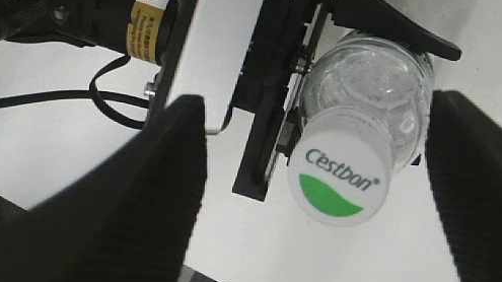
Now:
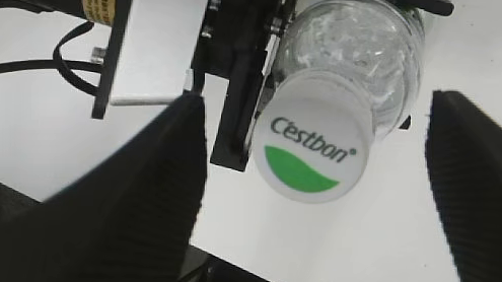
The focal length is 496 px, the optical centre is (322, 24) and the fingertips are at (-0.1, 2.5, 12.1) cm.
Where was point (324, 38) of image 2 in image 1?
[346, 78]
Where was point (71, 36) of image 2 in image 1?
[107, 68]
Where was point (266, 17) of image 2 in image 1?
[291, 57]
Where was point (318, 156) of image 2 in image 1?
[346, 184]
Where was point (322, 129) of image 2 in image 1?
[350, 160]
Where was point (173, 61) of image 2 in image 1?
[217, 96]
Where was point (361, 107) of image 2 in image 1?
[382, 142]
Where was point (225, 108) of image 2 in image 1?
[249, 140]
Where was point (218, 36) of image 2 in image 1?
[249, 73]
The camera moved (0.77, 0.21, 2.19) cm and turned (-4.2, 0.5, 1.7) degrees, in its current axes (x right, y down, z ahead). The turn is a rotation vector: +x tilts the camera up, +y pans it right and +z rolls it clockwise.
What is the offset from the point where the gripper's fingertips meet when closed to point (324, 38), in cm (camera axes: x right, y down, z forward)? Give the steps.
Same point in image 1: (346, 78)
Lens distortion: small
With the camera's turn undone = (346, 78) rotated by (4.2, -0.5, -1.7) degrees = (343, 41)
Parallax in x = 343 - 324 = 19 px
Pixels from centre = 343 - 322 = 21 px
Depth = (focal length * move right - pixels from centre * move ahead) / parallax = (496 * 0.77 - 21 * 2.19) / 19 = (381.92 - 45.99) / 19 = 335.93 / 19 = 17.7 cm
Right of the camera = (x - centre x) * depth / focal length = (324 - 322) * 17.7 / 496 = 0.1 cm
Down from the camera = (y - centre y) * depth / focal length = (38 - 24) * 17.7 / 496 = 0.5 cm
Offset = (right, down, depth) - fingertips = (0.1, 0.5, 17.7) - (-0.1, 2.5, 12.1) = (0.2, -2.0, 5.6) cm
If I closed now, would that point be between the fingertips? no
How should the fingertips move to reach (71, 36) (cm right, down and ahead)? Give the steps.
Same point in image 1: (107, 68)
Lens distortion: small
With the camera's turn undone = (107, 68) rotated by (4.2, -0.5, -1.7) degrees = (104, 38)
Parallax in x = 104 - 71 = 33 px
Pixels from centre = 104 - 322 = -218 px
Depth = (focal length * move right - pixels from centre * move ahead) / parallax = (496 * 0.77 - (-218) * 2.19) / 33 = (381.92 - (-477.42)) / 33 = 859.34 / 33 = 26.0 cm
Right of the camera ~ -13.0 cm
Down from the camera ~ 0.6 cm
Offset = (right, down, depth) - fingertips = (-13.0, 0.6, 26.0) - (-0.1, 2.5, 12.1) = (-12.9, -1.9, 13.9) cm
If I closed now, would that point be between the fingertips? no
